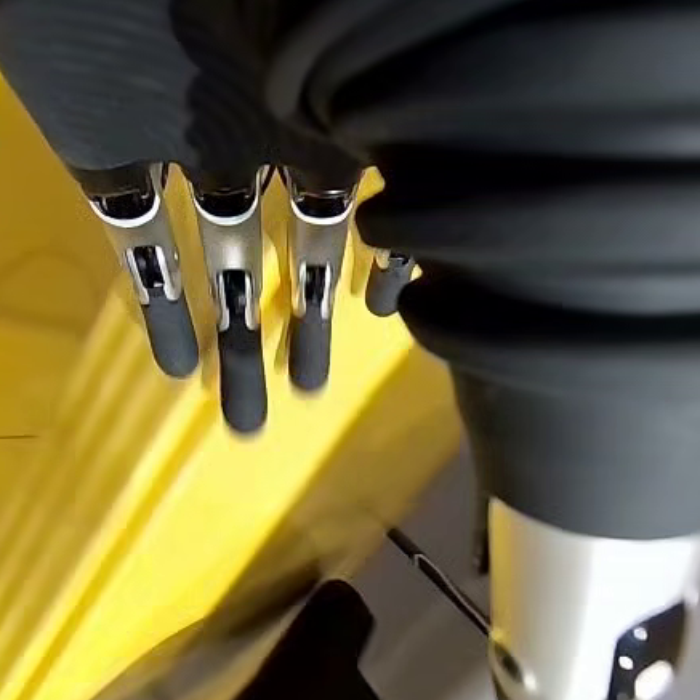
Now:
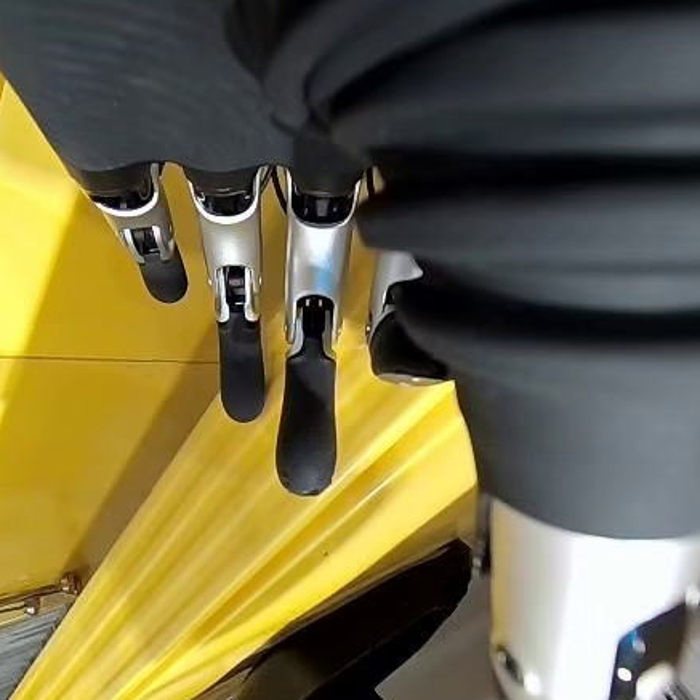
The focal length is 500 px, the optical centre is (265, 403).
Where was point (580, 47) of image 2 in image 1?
on the gripper
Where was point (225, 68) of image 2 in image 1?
on the gripper
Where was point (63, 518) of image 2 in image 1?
out of view
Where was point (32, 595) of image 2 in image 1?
out of view
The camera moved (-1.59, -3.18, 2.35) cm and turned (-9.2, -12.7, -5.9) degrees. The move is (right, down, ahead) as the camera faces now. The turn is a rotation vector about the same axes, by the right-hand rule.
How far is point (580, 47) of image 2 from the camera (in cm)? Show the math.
In image 1: it moves with the camera, so can't triangulate
Estimated depth: about 3.9 cm
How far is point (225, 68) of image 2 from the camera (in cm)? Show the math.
In image 1: it moves with the camera, so can't triangulate
Estimated depth: about 6.2 cm
